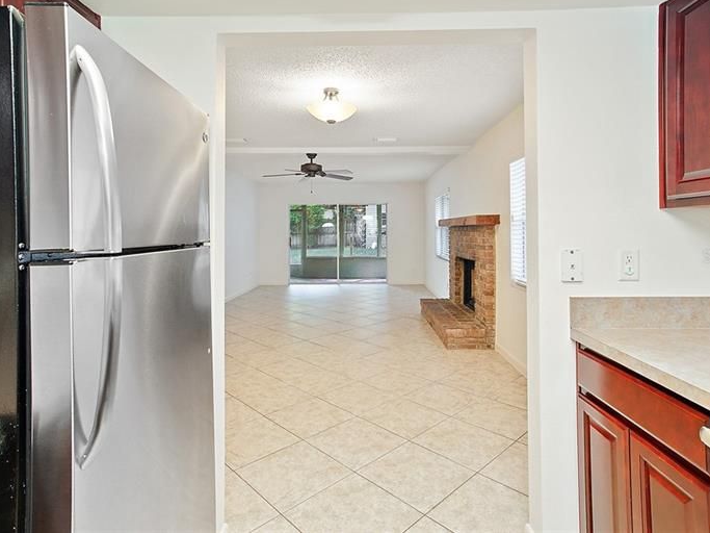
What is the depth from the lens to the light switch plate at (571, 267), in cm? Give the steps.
Opposite edges: (571, 248), (571, 283)
Actual span parallel to the image plane: about 13.8 cm
Apparent span = 283 - 248 = 35 px
Focal length: about 390 px
Distance from the camera = focal length * actual span / apparent span = 390 * 13.8 / 35 = 153.8 cm
